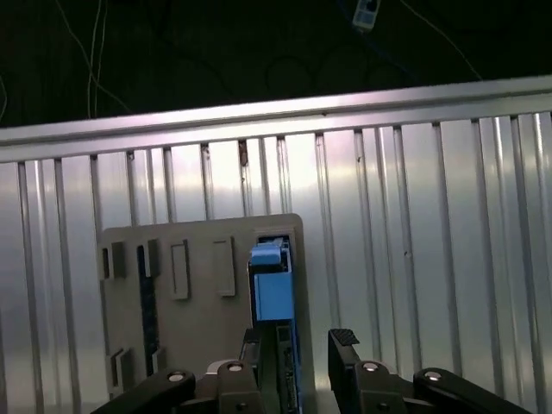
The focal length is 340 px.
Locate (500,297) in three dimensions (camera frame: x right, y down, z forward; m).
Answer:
(0.229, 0.086, 0.343)

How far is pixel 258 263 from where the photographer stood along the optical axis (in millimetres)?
191

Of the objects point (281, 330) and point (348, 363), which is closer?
point (348, 363)

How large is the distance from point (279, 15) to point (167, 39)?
0.40 m

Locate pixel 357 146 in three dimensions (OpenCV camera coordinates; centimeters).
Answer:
(8.7, -6.9, 35.8)

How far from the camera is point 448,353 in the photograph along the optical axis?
34.4 centimetres

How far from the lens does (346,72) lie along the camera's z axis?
116.5cm

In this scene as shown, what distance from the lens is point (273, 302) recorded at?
0.629 feet

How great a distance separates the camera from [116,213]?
35.9 centimetres

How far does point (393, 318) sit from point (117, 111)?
1185 mm

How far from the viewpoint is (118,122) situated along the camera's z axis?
1.173 feet

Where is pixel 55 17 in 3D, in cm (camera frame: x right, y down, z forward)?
(-79.4, -70.5, 122.6)

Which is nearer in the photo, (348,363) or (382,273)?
(348,363)

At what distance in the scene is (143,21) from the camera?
1.20 meters

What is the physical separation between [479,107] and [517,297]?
0.645 feet

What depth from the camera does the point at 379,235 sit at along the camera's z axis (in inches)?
13.75

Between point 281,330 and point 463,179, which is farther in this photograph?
point 463,179

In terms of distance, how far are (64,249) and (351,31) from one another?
3.774 ft

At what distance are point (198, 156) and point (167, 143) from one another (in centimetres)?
3.6

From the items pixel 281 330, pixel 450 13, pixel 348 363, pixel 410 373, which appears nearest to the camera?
pixel 348 363

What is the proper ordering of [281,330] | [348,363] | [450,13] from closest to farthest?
[348,363], [281,330], [450,13]

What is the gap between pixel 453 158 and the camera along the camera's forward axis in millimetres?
347

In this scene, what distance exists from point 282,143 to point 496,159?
220 millimetres
